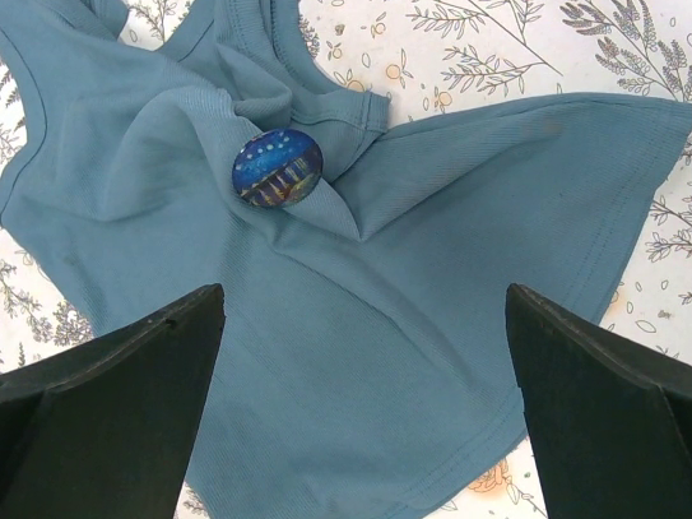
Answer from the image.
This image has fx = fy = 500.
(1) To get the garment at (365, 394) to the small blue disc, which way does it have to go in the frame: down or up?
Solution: up
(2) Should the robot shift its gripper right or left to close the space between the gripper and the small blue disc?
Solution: left
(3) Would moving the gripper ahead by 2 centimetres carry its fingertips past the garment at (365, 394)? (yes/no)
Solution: no
